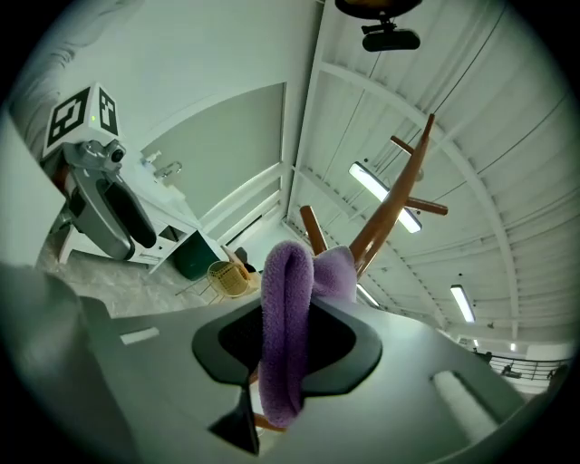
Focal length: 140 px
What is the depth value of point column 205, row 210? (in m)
approximately 2.09 m
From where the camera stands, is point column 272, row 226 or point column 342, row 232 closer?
point column 342, row 232
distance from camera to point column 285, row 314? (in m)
approximately 0.07 m
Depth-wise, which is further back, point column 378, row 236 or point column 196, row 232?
point column 196, row 232
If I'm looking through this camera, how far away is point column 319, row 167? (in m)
approximately 2.45 m
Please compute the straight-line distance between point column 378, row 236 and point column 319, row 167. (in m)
approximately 2.60 m
